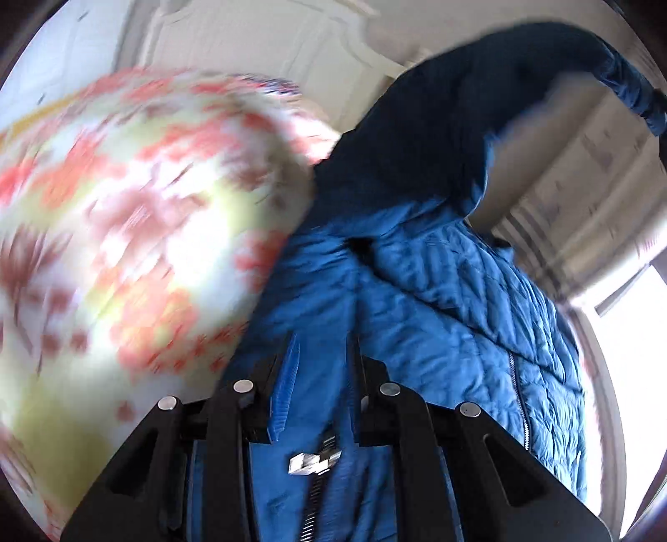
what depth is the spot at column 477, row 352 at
The spot at column 477, row 352 sits about 7.7 inches away.
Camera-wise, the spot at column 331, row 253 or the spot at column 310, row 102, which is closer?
That would be the spot at column 331, row 253.
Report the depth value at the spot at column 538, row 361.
Approximately 8.6 inches.
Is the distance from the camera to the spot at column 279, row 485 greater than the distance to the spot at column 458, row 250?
nope
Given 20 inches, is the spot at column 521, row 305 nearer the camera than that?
yep
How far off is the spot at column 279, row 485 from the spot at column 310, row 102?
Best guess: 43.4 inches.
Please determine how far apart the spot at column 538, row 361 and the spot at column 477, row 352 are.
That's roughly 4.6 inches.
